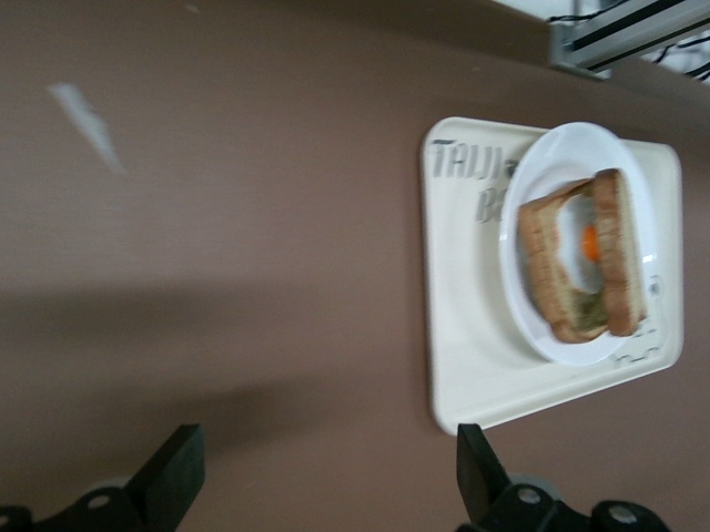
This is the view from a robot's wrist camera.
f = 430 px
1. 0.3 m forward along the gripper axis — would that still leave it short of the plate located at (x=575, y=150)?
No.
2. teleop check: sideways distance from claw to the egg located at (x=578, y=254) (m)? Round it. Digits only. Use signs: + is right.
0.20
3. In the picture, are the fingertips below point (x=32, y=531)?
No.
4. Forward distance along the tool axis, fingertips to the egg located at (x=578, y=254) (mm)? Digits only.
219
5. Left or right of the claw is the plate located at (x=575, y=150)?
right
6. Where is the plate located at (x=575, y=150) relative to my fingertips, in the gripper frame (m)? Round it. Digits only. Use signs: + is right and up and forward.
0.21, 0.15, 0.25
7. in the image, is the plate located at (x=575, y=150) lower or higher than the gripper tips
Higher.
